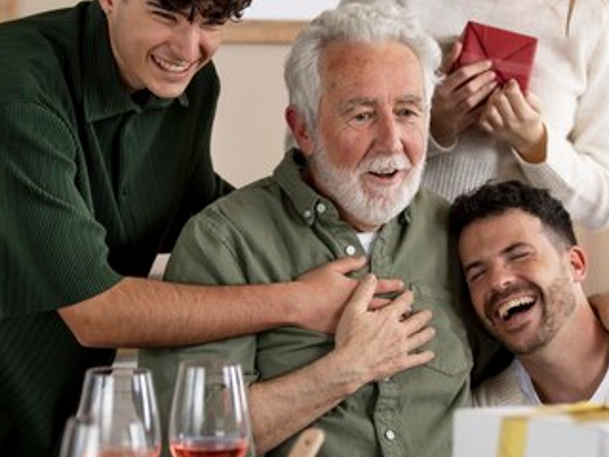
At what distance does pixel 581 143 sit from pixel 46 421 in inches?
45.5

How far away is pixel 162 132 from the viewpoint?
278 centimetres

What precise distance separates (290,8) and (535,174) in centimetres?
147

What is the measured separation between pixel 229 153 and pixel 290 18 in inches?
14.7

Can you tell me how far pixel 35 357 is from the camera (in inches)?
105

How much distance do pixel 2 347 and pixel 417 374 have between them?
2.05ft

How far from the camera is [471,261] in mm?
2659

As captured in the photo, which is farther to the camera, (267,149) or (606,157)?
(267,149)

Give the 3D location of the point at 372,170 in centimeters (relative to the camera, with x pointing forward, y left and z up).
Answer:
(263, -10, 9)

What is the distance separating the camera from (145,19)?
2501 mm

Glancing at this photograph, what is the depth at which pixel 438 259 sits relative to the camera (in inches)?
107

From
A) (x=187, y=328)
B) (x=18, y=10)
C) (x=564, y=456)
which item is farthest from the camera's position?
(x=18, y=10)

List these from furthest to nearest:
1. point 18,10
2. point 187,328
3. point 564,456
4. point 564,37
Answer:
point 18,10 → point 564,37 → point 187,328 → point 564,456

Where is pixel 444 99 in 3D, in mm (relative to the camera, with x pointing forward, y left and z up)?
(3048, -245, 225)

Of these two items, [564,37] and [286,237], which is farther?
[564,37]

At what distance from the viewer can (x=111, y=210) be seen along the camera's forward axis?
269cm

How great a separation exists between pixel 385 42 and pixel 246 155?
1735 millimetres

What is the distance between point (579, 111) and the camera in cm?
326

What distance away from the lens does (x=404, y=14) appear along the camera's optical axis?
2735 mm

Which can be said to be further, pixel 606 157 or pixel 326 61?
pixel 606 157

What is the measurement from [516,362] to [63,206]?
0.78 meters

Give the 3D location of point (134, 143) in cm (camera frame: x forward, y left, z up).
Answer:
(271, 26, 13)

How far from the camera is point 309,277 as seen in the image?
257 centimetres
